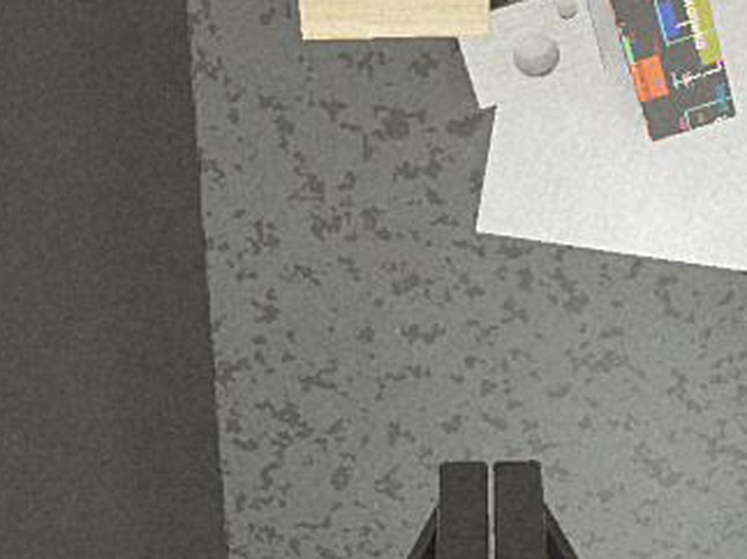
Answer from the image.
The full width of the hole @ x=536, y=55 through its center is 22 mm.
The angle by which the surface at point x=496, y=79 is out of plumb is 90 deg.
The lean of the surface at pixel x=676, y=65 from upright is 90 deg.
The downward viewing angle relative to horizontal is 62 deg.
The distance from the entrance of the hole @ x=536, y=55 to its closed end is 8 mm.
